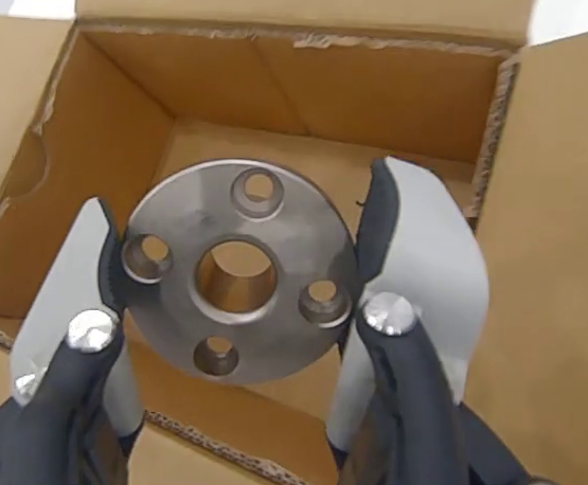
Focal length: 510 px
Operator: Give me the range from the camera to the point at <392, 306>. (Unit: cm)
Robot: In camera coordinates, the point at <392, 306> has a depth of 8.3cm.
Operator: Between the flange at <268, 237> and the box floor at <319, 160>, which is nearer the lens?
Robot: Of the box floor at <319, 160> and the flange at <268, 237>, the camera is closer to the flange.
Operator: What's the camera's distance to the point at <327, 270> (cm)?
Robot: The depth of the point at <327, 270> is 11.6cm.
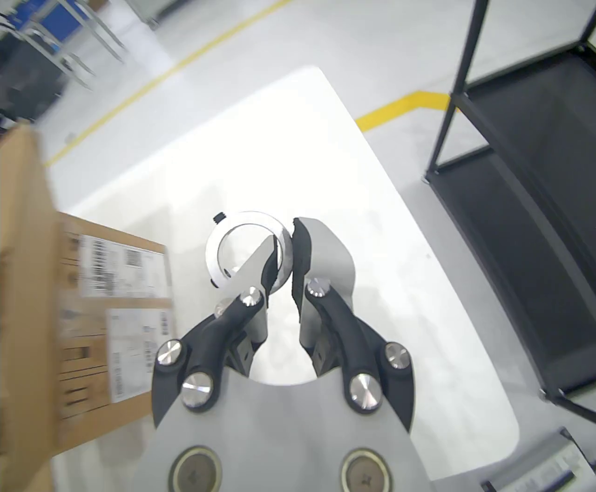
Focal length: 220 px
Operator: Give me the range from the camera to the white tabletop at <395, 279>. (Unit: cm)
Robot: In camera coordinates, the white tabletop at <395, 279> has a depth of 25.8cm.
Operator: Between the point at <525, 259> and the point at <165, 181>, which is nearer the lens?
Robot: Of the point at <165, 181> and the point at <525, 259>, the camera is closer to the point at <165, 181>.
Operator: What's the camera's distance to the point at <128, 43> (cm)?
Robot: The depth of the point at <128, 43> is 251.9cm.
